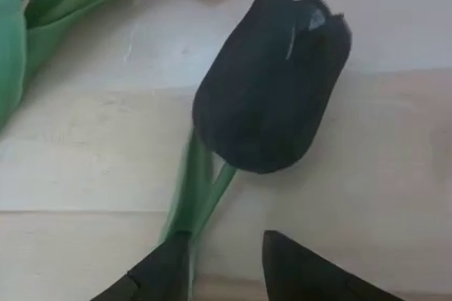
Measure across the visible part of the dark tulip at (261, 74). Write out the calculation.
Actual size ≈ 3.1 cm
Edge pixels: (219, 53), (325, 107)
Size in the image = √((325 − 219)² + (107 − 53)²) = 119 px
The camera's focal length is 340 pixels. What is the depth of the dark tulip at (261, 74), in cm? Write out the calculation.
Depth = focal length × actual size ÷ size in the image = 340 × 3.1 ÷ 119 = 8.9 cm
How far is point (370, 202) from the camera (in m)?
0.107
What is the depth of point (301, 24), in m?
0.079
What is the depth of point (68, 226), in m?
0.133
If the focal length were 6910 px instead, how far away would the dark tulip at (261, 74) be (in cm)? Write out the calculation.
Depth = focal length × actual size ÷ size in the image = 6910 × 3.1 ÷ 119 = 180.0 cm
